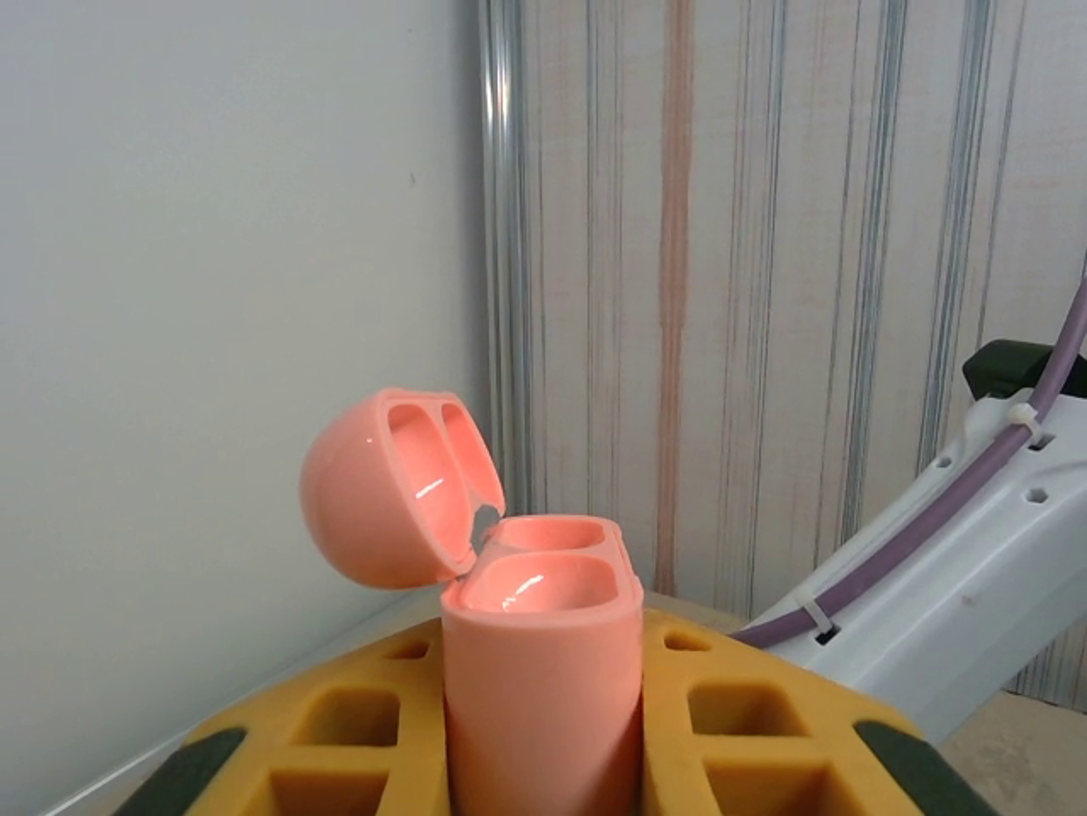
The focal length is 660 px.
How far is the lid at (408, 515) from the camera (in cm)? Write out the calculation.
True size: about 2.0 cm
Edges: (363, 401), (435, 581)
Apparent size = sqrt((435 - 363)^2 + (581 - 401)^2) = 194 px
Depth = focal length * true size / apparent size = 660 * 2.0 / 194 = 6.8 cm
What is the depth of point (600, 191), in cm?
86.5
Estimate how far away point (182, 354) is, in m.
0.650
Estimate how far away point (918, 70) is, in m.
0.654
